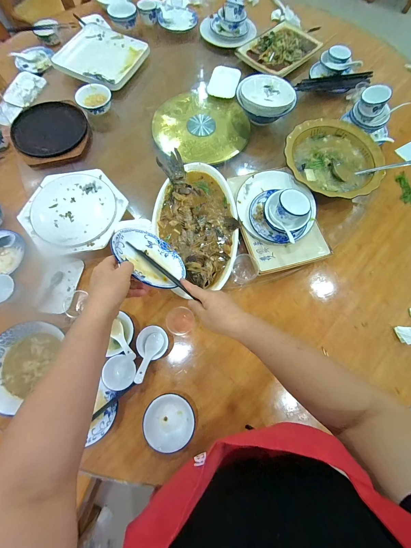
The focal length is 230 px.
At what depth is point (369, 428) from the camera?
0.895 feet

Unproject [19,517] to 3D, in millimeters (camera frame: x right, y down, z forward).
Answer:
(-163, 214, 199)

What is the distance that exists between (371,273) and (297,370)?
0.464 meters

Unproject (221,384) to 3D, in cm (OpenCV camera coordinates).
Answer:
(3.9, 26.8, 55.2)

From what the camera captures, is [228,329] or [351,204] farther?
[351,204]

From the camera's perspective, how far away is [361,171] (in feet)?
2.143

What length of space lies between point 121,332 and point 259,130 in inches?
30.21

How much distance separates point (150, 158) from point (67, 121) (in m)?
0.279

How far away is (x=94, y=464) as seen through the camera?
19.68 inches

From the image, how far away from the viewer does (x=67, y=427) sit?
0.257 meters

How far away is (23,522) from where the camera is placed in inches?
7.82

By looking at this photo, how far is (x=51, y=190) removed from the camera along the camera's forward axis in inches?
24.41

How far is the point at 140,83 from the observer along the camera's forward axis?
808mm

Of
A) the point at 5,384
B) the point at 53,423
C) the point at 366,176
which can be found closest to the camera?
the point at 53,423

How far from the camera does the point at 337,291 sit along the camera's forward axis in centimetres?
61.7

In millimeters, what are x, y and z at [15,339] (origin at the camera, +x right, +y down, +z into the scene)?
(-448, 155, 535)

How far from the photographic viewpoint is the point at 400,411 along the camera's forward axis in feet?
0.872

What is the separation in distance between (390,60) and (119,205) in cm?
113.2

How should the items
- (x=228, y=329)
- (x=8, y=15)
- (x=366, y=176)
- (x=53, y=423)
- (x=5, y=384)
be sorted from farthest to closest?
1. (x=8, y=15)
2. (x=366, y=176)
3. (x=5, y=384)
4. (x=228, y=329)
5. (x=53, y=423)

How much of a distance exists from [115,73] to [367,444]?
44.79 inches

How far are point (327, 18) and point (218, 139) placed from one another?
819 millimetres

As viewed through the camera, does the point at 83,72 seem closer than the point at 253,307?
No

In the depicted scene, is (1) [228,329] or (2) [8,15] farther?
(2) [8,15]
